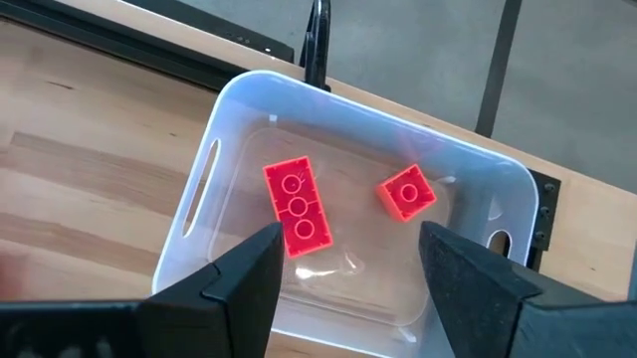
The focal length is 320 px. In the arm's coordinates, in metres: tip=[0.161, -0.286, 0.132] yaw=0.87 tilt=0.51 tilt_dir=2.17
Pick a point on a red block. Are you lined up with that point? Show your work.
Red block: at (297, 204)
Where the gripper would land: (314, 228)
Gap right in the picture: about -0.013 m
Gap up in the picture: about 0.017 m
Picture right, in the arm's axes = (cos(yaw), sin(yaw)) = (cos(0.87), sin(0.87)) = (0.645, 0.764)
Picture up, in the arm's axes = (-sin(yaw), cos(yaw)) = (-0.764, 0.645)
Move = gap right * picture right + gap up * picture up = -0.013 * (0.645, 0.764) + 0.017 * (-0.764, 0.645) = (-0.021, 0.001) m
Target = tip + move = (0.161, -0.286) + (-0.021, 0.001) = (0.140, -0.285) m
Length of the move = sqrt((-0.021)^2 + 0.001^2) = 0.021 m
Lined up (within 0.02 m)? 0.021 >= 0.02, so no
